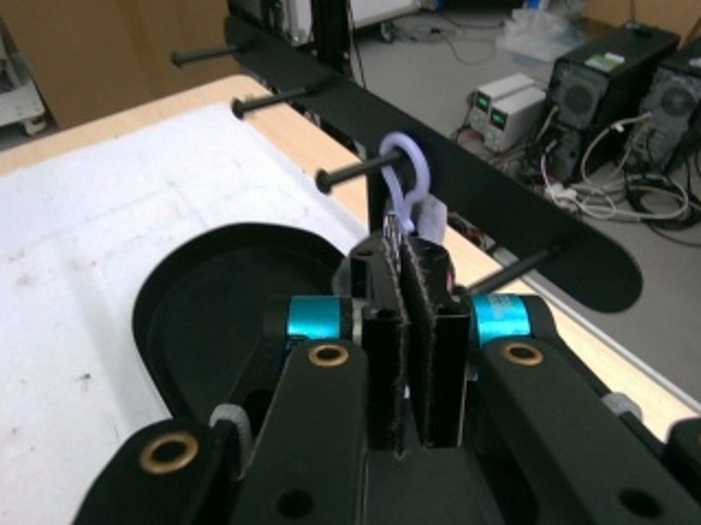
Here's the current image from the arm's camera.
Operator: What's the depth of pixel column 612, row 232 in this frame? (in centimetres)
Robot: 135.3 cm
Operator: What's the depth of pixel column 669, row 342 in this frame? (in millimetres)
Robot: 1109 mm
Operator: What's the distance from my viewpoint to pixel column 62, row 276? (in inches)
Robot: 15.3 in
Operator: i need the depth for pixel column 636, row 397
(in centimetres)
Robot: 32.4 cm
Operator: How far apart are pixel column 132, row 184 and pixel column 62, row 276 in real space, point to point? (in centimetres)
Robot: 12.5 cm
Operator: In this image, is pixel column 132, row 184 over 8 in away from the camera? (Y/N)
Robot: Y
